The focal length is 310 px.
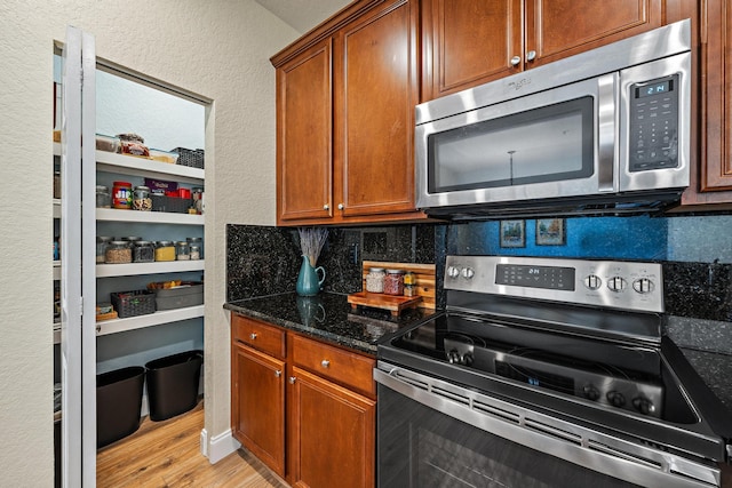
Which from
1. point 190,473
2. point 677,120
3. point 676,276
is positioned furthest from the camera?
point 190,473

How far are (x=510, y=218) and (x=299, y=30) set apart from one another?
1.94 meters

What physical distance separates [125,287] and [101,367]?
20.8 inches

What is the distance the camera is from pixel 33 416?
1.22 m

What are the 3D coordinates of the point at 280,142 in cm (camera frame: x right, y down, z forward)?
(-55, -66, 201)

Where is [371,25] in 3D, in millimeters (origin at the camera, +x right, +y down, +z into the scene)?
(25, -1060, 1503)

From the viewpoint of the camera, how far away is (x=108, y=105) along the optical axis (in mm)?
2113

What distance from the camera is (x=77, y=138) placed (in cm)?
118

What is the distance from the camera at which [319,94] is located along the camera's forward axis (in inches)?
68.6

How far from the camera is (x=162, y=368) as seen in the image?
2.07m

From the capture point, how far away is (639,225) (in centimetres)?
111

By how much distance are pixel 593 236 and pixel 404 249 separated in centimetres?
84

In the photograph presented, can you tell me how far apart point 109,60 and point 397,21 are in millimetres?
1294

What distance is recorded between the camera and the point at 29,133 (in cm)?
118

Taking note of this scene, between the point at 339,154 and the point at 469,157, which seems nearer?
the point at 469,157

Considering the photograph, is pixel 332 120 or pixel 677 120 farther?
pixel 332 120

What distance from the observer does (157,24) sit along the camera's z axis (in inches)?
59.4

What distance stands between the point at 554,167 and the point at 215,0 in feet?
6.43

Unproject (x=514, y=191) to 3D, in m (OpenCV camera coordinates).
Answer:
(0.49, -0.18, 1.03)

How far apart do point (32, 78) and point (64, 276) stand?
77 centimetres

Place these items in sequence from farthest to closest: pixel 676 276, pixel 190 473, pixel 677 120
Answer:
1. pixel 190 473
2. pixel 676 276
3. pixel 677 120

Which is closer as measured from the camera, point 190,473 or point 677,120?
point 677,120

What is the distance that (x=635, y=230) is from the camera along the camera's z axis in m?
1.12
